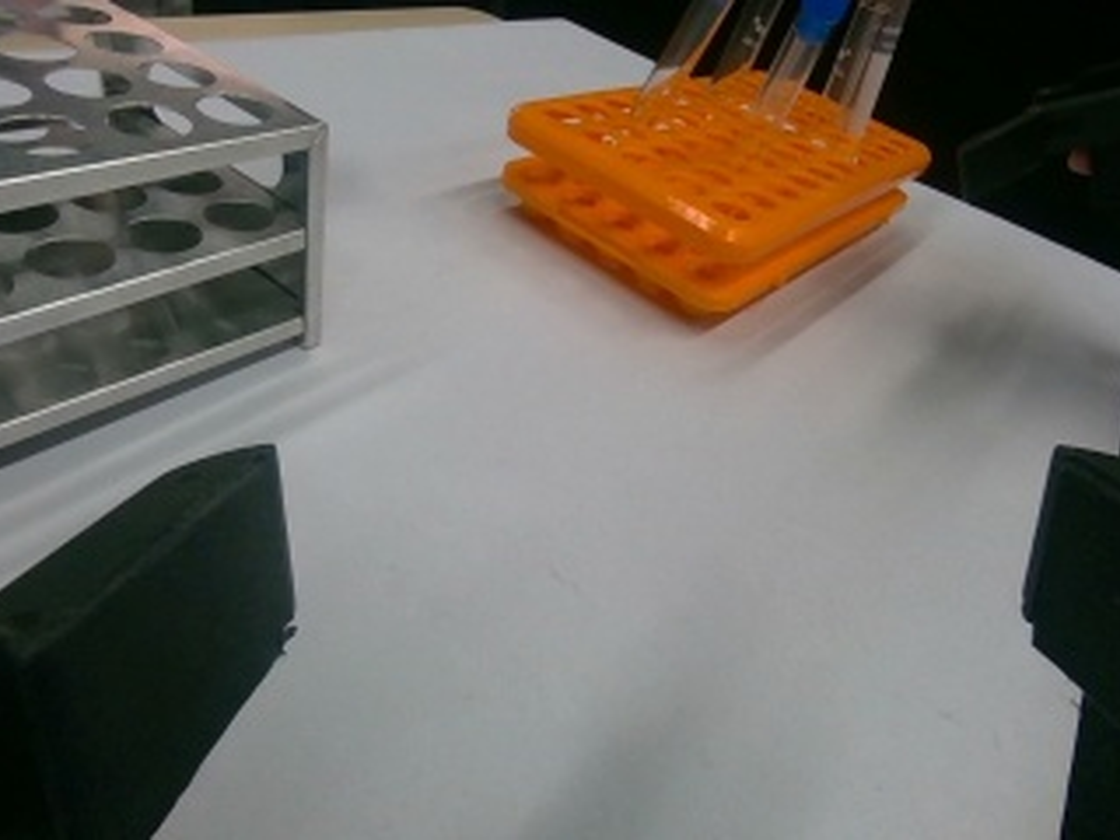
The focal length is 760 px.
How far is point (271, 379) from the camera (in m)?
0.231
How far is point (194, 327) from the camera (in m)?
0.212
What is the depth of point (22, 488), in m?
0.181
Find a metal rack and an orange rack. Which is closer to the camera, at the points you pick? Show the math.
Metal rack: pixel (85, 180), depth ≈ 16.0 cm
Orange rack: pixel (698, 197), depth ≈ 29.7 cm
Compare the depths: 16.0 < 29.7
Answer: metal rack
